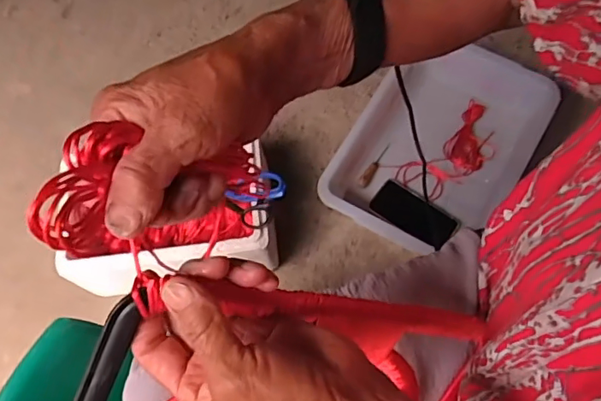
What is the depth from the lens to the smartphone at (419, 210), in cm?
95.1
